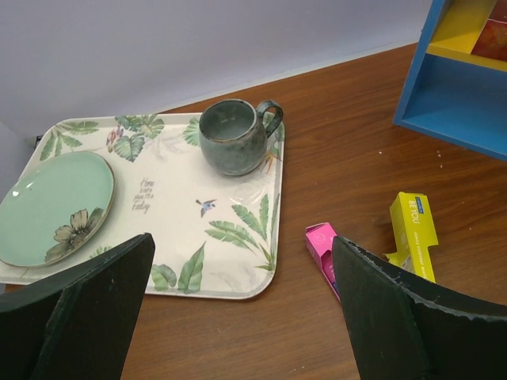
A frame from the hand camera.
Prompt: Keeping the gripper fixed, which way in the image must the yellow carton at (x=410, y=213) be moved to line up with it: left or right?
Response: left

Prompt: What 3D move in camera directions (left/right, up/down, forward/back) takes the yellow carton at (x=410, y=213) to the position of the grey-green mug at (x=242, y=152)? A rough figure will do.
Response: 7 inches to the left, 3 inches up, 3 inches forward

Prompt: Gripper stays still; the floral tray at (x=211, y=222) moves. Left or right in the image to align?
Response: right

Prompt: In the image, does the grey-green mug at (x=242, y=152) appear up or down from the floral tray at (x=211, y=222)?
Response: up

